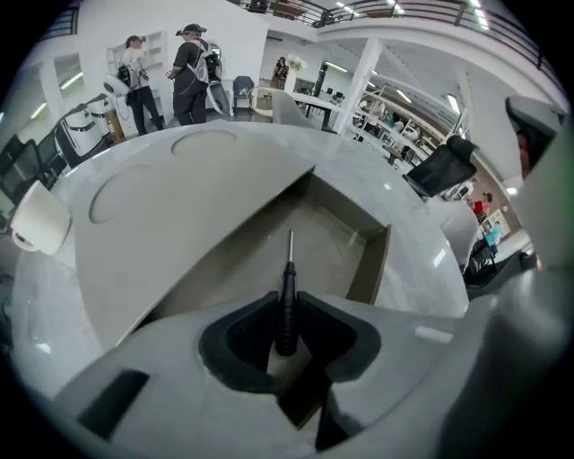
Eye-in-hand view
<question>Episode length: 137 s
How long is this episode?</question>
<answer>The episode is 137 s long.</answer>
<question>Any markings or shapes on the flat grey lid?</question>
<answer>Round, circular outlines</answer>
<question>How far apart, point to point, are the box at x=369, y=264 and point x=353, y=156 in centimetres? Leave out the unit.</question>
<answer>31.4</answer>
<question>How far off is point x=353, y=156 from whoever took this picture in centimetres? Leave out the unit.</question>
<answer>31.8</answer>
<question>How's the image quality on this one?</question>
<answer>It's a bright fisheye view with dark corners, and it looks a bit soft overall.</answer>
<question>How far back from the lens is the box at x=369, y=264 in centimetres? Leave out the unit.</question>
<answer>12.2</answer>
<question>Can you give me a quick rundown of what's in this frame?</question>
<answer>A gripper is holding a small screwdriver over a partly open grey box on a round table, with a white mug off to the left. Behind it is a bright, open office with desks, chairs and shelves. A few people are standing around in the background, two of them wearing backpacks.</answer>
